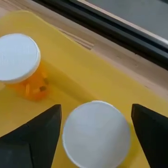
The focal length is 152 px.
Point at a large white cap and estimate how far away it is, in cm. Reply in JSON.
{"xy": [96, 133], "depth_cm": 9.2}
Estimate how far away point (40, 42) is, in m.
0.193
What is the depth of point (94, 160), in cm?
8.7
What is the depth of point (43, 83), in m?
0.161
